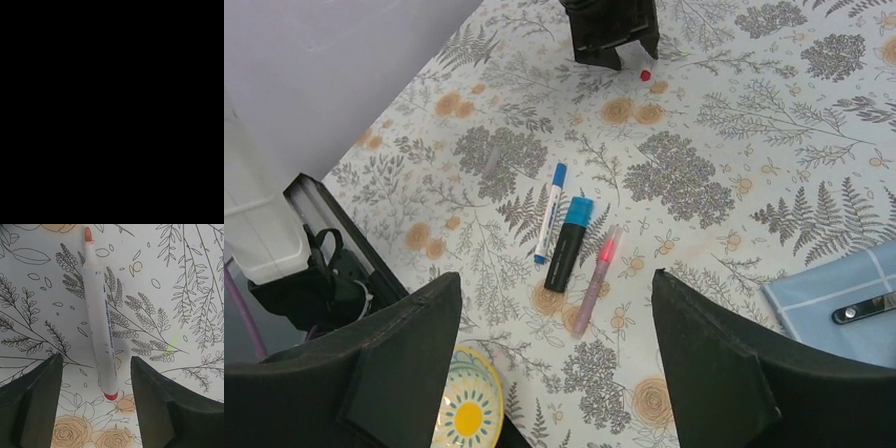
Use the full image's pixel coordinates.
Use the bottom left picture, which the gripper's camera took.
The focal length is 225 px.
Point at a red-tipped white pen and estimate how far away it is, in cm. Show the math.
Location: (99, 317)
Endpoints: (86, 227), (111, 400)
Span in the image = √((111 − 86)² + (400 − 227)²) = 175 px
Real span ≈ 11.6 cm
Distance = focal length × real span / span in the image = 225 × 11.6 / 175 = 14.9 cm
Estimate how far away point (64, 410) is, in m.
0.169
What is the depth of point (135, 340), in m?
0.155
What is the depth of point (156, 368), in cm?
16.6
